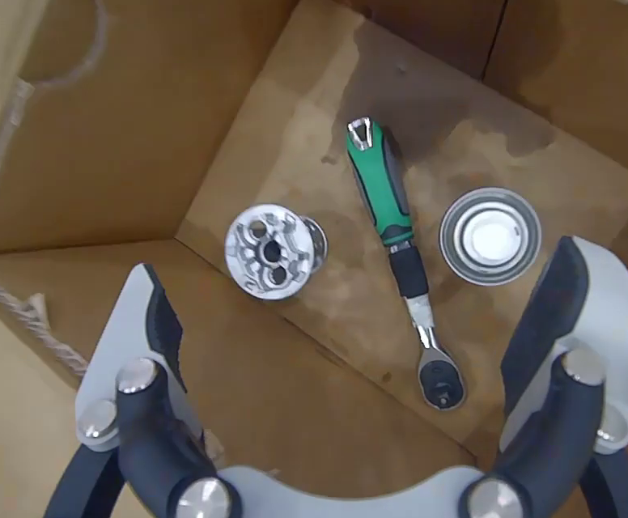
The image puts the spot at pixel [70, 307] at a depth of twenty-one centimetres.
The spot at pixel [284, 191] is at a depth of twenty-nine centimetres.
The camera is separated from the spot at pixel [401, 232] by twenty-five centimetres.
